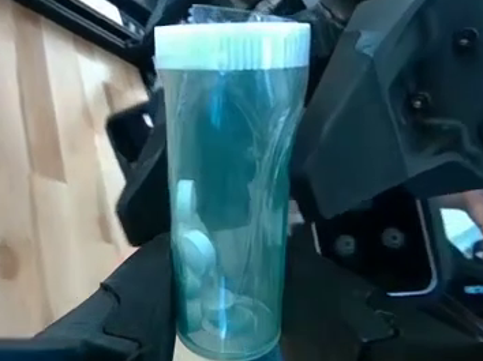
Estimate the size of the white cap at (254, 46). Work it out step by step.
Actual span ≈ 2.7 cm
Endpoints: (156, 46), (309, 46)
Apparent span = 309 − 156 = 153 px
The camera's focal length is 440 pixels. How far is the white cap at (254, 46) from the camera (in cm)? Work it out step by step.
Depth = focal length × actual span ÷ apparent span = 440 × 2.7 ÷ 153 = 7.8 cm
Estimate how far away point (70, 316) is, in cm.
6.5
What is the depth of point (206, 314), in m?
0.088
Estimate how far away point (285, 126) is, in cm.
8.2
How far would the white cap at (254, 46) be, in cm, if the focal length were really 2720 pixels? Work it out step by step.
Depth = focal length × actual span ÷ apparent span = 2720 × 2.7 ÷ 153 = 48.0 cm
